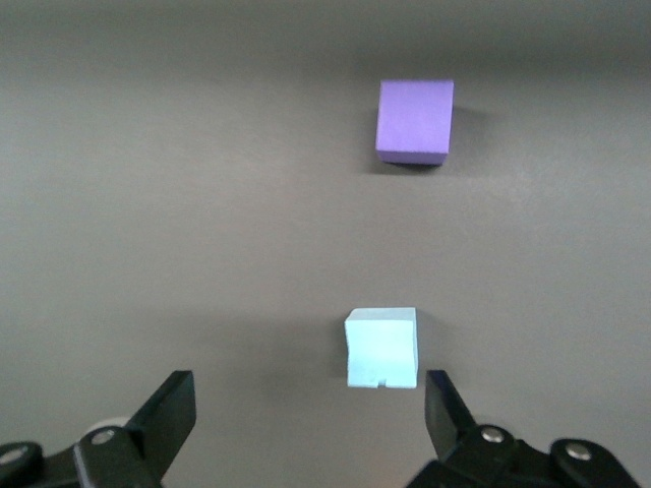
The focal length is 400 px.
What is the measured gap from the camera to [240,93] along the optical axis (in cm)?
42.7

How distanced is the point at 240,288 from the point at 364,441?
0.21 m

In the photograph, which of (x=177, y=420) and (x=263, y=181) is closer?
(x=177, y=420)

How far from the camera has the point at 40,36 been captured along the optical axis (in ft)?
1.57

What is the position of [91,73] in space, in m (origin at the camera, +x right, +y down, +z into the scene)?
(-0.283, -0.205, 0.465)

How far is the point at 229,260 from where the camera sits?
1.429 ft

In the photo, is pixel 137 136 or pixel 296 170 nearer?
pixel 296 170

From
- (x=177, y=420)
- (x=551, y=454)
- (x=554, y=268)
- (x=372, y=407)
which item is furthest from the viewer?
(x=372, y=407)

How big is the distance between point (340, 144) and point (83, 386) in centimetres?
42.7

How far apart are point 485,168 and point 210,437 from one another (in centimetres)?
41.8

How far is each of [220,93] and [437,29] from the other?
0.772 feet

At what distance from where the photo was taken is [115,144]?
461 millimetres

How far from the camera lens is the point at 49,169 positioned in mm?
482

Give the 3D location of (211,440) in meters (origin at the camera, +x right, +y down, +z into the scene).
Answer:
(-0.134, 0.224, 0.448)

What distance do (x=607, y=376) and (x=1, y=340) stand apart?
0.70m

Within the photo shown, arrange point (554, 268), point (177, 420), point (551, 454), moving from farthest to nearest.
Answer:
point (554, 268) > point (177, 420) > point (551, 454)

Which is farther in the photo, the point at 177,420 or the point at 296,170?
the point at 296,170

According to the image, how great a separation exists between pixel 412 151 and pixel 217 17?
27.3 centimetres

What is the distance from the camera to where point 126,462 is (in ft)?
0.31

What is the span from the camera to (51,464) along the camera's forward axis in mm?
104

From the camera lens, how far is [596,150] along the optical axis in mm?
357

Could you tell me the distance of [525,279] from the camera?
1.224 ft

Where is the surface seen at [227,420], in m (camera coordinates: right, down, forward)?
(-0.114, 0.198, 0.443)
